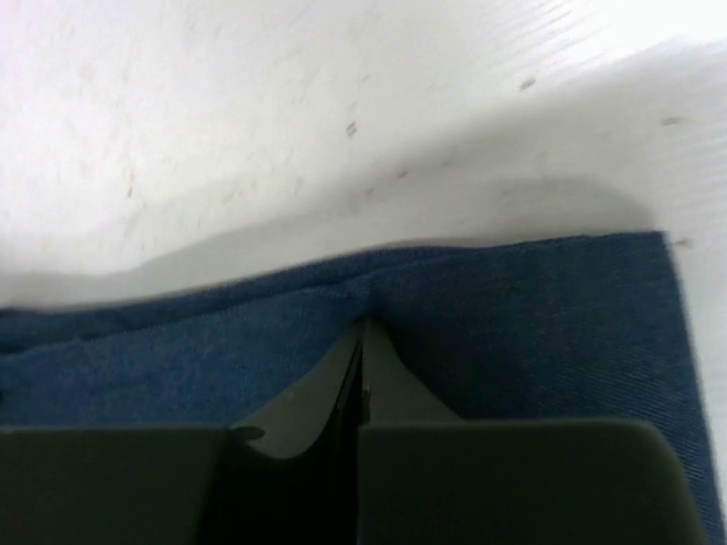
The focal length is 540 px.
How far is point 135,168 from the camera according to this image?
0.649 feet

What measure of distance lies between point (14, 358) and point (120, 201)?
0.345ft

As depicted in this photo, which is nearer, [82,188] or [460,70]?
[460,70]

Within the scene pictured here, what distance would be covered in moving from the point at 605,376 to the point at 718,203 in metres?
0.050

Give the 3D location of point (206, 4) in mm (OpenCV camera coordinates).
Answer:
(-48, -82, 163)

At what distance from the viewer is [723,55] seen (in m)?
0.110

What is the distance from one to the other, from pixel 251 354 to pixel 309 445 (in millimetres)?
126

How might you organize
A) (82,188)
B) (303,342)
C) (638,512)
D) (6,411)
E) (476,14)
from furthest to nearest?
1. (6,411)
2. (82,188)
3. (303,342)
4. (476,14)
5. (638,512)

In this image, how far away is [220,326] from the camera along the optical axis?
193 millimetres

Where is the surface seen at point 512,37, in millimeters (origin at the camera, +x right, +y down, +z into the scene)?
(37, -58, 128)

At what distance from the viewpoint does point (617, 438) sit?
0.032 m

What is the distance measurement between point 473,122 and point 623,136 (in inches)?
1.46

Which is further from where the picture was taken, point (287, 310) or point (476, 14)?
point (287, 310)

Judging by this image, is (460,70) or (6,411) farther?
(6,411)

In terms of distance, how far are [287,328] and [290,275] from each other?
1.8cm

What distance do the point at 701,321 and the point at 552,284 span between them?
38mm

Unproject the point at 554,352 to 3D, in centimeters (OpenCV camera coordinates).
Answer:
(5.1, 2.1, 14.0)

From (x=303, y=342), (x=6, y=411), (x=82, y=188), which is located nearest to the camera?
(x=303, y=342)

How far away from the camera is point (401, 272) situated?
0.514 feet

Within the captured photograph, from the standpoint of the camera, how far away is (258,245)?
185mm

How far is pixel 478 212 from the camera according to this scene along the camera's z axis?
14.7 centimetres

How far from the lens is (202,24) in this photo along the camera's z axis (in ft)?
0.544

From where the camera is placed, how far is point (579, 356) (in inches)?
5.43
